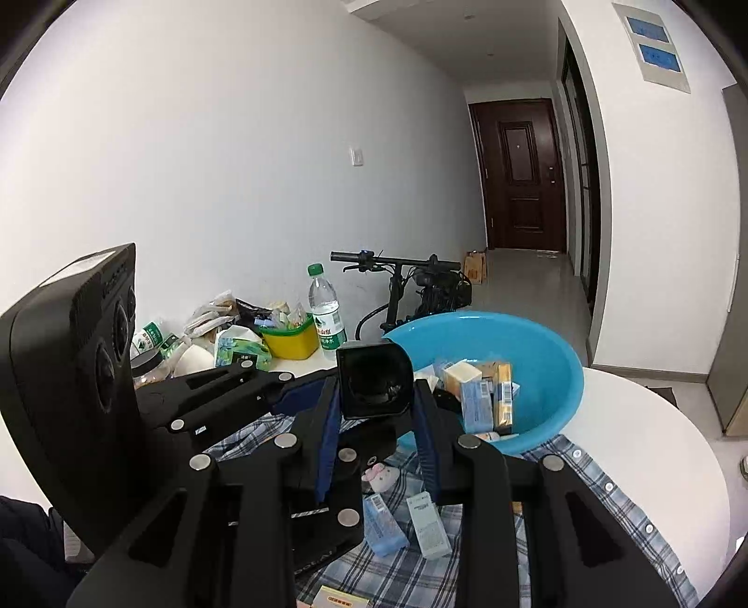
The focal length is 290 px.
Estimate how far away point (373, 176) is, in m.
1.51
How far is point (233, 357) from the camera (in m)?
0.60
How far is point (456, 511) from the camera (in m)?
0.27
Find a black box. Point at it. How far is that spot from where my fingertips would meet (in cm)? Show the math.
Where the fingertips would meet: pixel (374, 392), depth ≈ 12.9 cm
Black box: pixel (374, 384), depth ≈ 11.8 cm
Ahead = object depth - fingertip depth = 11.8 - 12.9 = -1.1 cm
Right of the fingertips ≈ 0.0 cm
Down from the fingertips ≈ -0.7 cm
Distance = √(ahead² + right² + down²) = √((-1.1)² + 0.0² + (-0.7)²) = 1.3 cm
